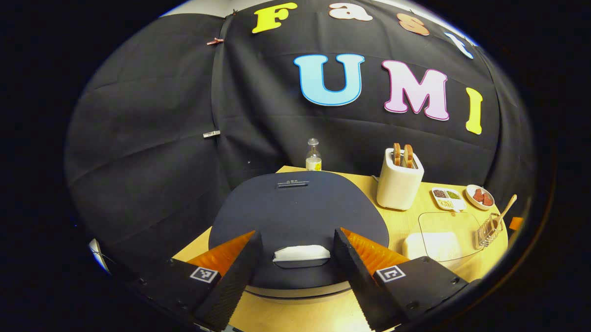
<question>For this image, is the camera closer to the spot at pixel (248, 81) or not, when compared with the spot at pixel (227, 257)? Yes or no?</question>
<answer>no</answer>
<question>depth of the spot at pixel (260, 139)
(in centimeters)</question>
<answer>83.7 cm</answer>
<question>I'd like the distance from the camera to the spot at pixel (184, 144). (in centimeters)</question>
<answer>65.4 cm</answer>
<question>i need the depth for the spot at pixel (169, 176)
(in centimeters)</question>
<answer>58.2 cm</answer>
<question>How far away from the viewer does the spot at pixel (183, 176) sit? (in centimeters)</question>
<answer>66.3 cm</answer>
